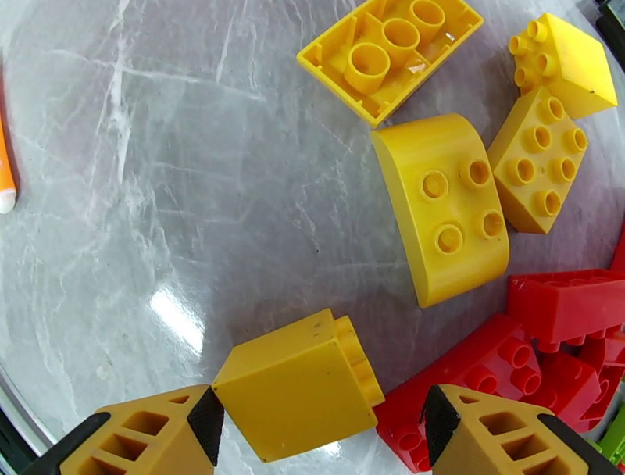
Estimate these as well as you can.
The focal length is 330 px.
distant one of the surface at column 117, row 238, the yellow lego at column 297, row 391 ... the surface at column 117, row 238
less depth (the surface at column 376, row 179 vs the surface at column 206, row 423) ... the surface at column 206, row 423
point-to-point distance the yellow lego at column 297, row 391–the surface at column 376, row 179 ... 7.2cm
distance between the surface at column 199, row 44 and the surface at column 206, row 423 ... 13.0cm
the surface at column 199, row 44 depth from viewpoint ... 10.5cm
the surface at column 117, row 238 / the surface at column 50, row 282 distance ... 4.9cm
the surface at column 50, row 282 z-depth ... 10.8cm
